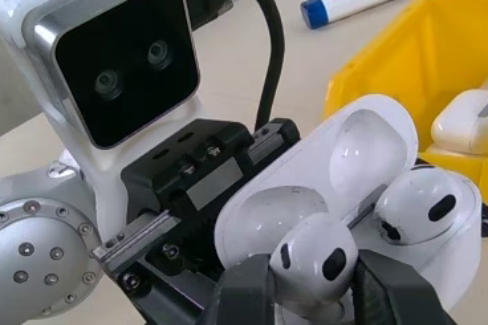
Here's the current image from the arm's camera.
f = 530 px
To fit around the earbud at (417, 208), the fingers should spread 18 mm.
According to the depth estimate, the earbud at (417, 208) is 118 mm from the camera.
